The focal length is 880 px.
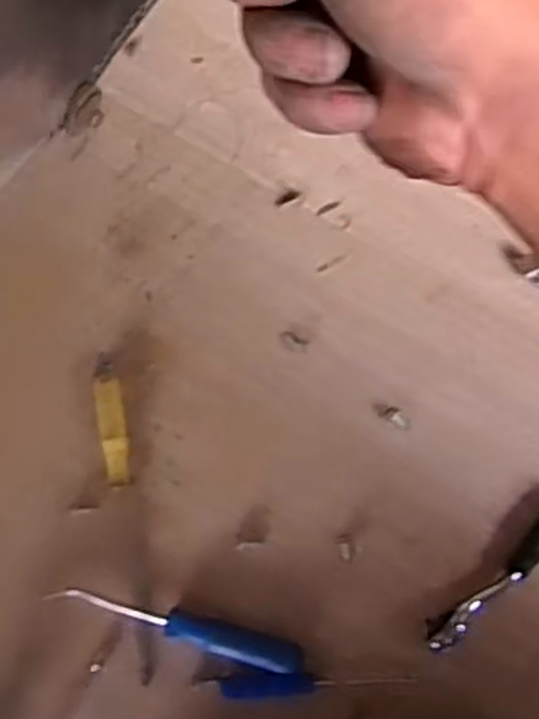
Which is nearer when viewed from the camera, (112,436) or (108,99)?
(112,436)

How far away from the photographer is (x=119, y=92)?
0.739 meters

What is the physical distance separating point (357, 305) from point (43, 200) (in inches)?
10.70

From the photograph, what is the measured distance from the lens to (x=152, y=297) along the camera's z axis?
2.315 ft

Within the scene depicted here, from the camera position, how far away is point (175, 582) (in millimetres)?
640

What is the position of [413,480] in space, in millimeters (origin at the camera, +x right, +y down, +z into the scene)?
(108, 91, 664)

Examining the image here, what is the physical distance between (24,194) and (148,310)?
144mm

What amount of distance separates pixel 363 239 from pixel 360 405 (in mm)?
136

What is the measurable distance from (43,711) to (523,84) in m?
0.542

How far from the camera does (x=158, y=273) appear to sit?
71.2 cm

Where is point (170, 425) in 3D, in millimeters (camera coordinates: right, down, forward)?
(-76, 51, 676)

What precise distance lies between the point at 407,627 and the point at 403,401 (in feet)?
0.548

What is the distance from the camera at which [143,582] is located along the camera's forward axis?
63.8cm

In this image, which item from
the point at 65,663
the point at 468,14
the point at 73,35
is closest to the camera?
the point at 468,14

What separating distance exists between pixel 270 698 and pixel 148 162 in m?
0.429

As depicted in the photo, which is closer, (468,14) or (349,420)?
(468,14)

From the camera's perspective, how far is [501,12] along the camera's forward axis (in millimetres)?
197

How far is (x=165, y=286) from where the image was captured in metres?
0.708

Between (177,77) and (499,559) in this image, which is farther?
(177,77)

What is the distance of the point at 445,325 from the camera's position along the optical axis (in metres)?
0.697

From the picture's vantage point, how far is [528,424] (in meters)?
0.673

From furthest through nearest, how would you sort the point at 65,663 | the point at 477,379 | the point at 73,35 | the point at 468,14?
the point at 477,379
the point at 65,663
the point at 73,35
the point at 468,14

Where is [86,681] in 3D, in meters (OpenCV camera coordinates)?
(-0.128, 0.225, 0.614)
